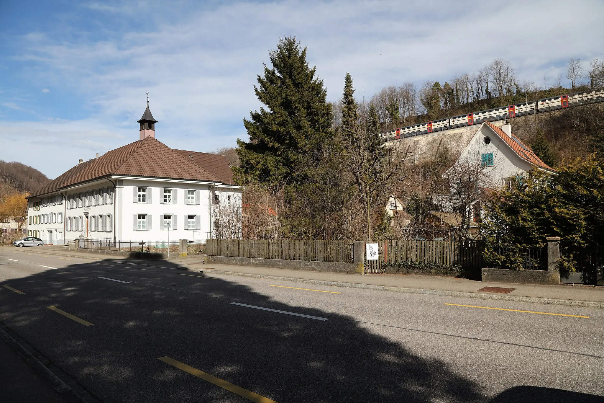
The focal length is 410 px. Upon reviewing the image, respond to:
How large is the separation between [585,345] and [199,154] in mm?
53815

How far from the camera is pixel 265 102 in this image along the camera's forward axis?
2880 cm

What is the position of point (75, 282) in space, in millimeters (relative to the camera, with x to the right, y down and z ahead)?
(-8373, 3003, 15211)

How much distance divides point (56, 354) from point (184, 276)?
1105cm

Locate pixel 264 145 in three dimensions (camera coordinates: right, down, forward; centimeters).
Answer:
(-267, -401, 2948)

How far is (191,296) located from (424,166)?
38.1 meters

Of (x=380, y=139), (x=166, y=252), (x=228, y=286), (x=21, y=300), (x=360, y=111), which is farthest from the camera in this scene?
(x=360, y=111)

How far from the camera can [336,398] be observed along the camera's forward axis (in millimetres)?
4492

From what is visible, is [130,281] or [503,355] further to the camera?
[130,281]

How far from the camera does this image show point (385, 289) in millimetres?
13023

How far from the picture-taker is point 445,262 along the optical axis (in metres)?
15.1

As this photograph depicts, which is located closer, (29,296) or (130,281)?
(29,296)

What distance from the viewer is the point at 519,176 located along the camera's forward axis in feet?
49.5

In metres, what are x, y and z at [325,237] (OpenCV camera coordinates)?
(1.12, 1.72, 19.91)

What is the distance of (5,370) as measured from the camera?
591 cm

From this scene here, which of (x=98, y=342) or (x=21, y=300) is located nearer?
(x=98, y=342)

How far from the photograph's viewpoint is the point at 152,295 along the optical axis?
39.4 feet

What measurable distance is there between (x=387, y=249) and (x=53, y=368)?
41.8 ft

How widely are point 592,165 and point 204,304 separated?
11.8 metres

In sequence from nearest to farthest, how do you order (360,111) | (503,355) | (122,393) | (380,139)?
(122,393), (503,355), (380,139), (360,111)

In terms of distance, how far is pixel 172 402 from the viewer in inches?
179

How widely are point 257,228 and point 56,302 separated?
41.3ft

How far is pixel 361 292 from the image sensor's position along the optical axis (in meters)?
12.6
